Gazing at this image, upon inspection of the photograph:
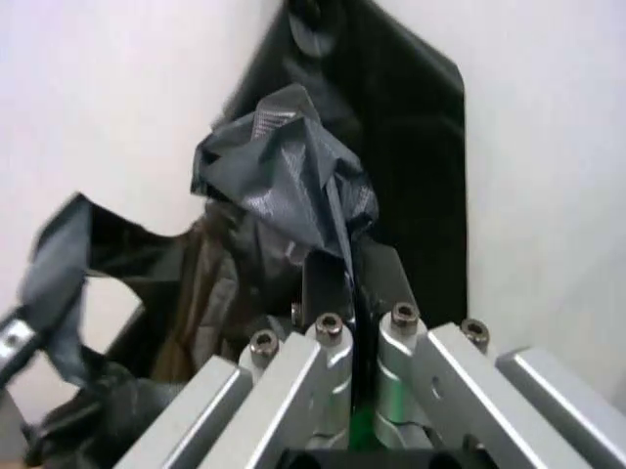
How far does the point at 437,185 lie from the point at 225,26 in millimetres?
289

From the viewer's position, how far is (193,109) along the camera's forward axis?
16.67 inches

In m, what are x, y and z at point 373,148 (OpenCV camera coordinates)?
(0.072, -0.077, 0.364)

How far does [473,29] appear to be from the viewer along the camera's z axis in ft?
1.127

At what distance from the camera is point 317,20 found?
0.338 metres

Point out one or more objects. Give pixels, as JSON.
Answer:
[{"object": "garbage bag", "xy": [284, 186]}]

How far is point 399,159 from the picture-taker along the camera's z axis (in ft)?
1.176

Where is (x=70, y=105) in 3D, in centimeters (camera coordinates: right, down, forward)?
(-34.1, -14.2, 44.9)

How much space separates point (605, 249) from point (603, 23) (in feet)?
0.649

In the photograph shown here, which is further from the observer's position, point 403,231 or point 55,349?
point 403,231

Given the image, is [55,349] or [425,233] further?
[425,233]

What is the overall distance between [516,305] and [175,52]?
0.518 m

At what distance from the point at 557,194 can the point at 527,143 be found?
63mm

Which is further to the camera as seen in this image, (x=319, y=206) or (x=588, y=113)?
(x=588, y=113)

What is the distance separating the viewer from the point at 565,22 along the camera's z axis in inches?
12.87

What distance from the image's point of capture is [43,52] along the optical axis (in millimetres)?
431

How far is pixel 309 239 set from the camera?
116 millimetres

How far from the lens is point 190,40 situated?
0.397m
